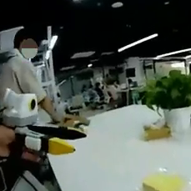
Measured from the camera, the closer of the surface at x=163, y=170 and the square block near x=162, y=188 is the square block near x=162, y=188.
The surface at x=117, y=145 sits 853 millimetres from the camera.
The depth of the surface at x=58, y=134 is 382 millimetres.
The square block near x=162, y=188 and the surface at x=151, y=116 sit about 1011 millimetres from each other.
